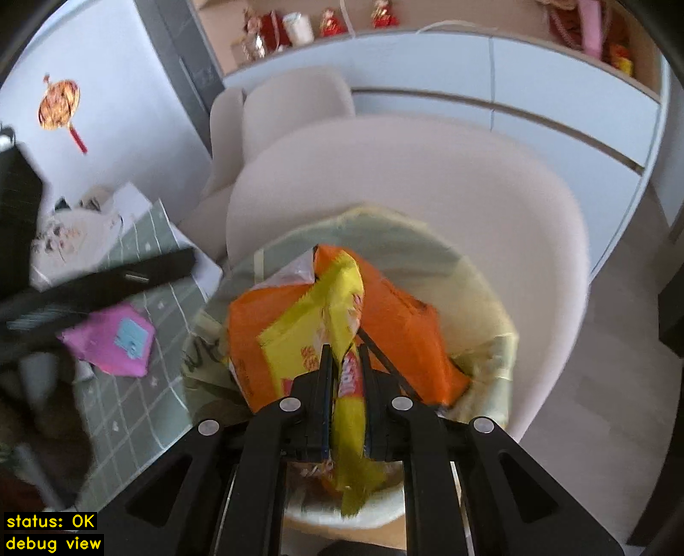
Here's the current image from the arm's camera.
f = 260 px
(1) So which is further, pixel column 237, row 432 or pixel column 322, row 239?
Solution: pixel column 322, row 239
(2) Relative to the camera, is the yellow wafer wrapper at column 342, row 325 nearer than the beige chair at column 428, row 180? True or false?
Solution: true
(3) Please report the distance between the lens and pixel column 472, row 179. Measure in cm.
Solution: 16.7 centimeters
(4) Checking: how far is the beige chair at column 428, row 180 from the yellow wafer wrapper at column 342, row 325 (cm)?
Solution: 14.1 centimeters
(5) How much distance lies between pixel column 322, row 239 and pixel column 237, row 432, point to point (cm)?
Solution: 18.3 centimeters
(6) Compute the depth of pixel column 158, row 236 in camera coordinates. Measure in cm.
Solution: 39.7 centimeters
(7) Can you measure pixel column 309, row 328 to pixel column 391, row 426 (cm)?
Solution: 7.6 centimeters
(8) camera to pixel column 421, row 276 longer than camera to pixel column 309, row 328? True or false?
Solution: true
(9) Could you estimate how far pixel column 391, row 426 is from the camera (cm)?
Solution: 7.1 centimeters
